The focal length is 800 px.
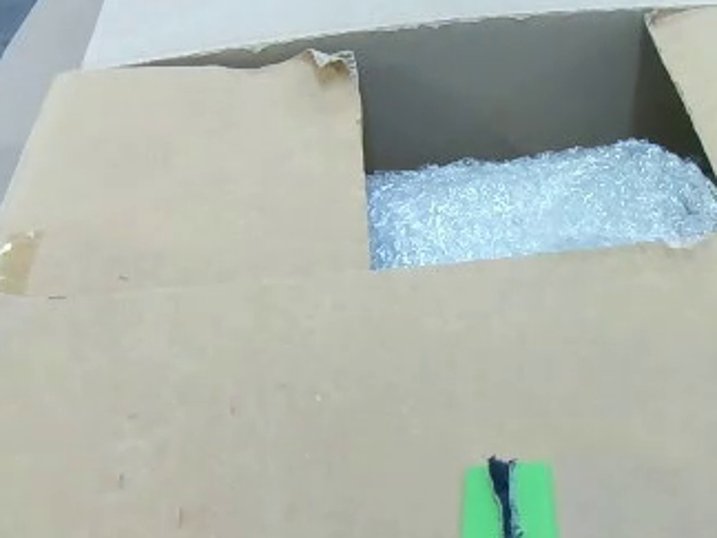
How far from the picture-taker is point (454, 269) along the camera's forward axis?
210 millimetres

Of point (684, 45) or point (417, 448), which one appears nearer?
point (417, 448)

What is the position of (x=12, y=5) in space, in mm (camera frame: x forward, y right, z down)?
(2706, -1312, -974)

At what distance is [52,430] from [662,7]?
0.27m

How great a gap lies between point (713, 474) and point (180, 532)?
120 millimetres

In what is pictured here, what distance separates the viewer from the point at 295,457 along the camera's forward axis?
180 millimetres

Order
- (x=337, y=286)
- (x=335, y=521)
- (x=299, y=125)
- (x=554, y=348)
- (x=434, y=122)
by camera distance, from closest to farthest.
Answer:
1. (x=335, y=521)
2. (x=554, y=348)
3. (x=337, y=286)
4. (x=299, y=125)
5. (x=434, y=122)

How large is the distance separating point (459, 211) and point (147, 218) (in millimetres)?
104

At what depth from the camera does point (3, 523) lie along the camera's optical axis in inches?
6.97

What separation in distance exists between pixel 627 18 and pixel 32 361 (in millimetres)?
248

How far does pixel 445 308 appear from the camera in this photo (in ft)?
0.67

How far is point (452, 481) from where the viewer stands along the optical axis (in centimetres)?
17.0

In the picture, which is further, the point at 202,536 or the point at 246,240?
the point at 246,240

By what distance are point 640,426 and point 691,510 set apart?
2.4cm

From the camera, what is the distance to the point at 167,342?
0.683ft

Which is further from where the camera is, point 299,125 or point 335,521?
point 299,125

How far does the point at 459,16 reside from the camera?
0.30 metres

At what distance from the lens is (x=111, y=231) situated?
0.24 m

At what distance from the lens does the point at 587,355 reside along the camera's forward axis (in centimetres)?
18.7

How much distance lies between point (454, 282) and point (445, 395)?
0.114 feet

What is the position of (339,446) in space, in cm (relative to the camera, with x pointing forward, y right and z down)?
(18.0, -0.5, 4.0)

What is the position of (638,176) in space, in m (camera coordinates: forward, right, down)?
(0.265, 0.096, -0.033)

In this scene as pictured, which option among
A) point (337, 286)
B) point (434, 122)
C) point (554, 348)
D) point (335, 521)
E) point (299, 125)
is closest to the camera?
point (335, 521)
